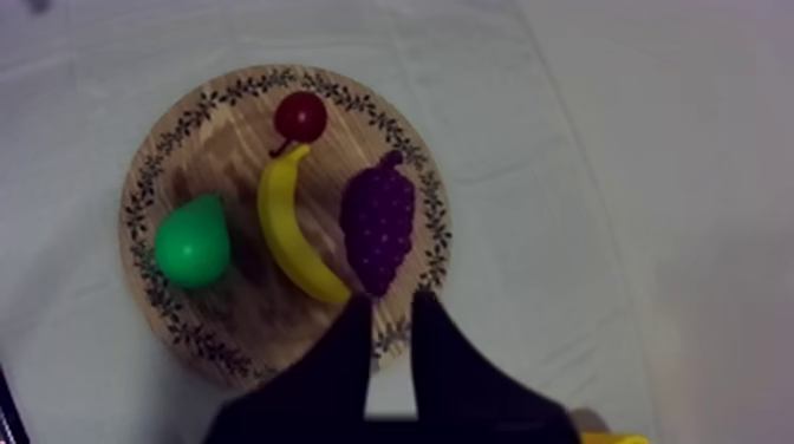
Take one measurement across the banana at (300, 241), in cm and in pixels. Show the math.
Physical size ≈ 12.2 cm
Edges: (277, 159), (316, 297)
Apparent size = √((316 − 277)² + (297 − 159)²) = 143 px
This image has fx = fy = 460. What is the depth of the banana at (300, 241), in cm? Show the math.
Distance = focal length × physical size / apparent size = 460 × 12.2 / 143 = 39.2 cm
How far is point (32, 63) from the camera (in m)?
0.31
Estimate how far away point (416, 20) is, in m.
0.48
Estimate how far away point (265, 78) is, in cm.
40.2
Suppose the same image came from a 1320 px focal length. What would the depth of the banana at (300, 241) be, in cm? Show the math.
Distance = focal length × physical size / apparent size = 1320 × 12.2 / 143 = 112.6 cm
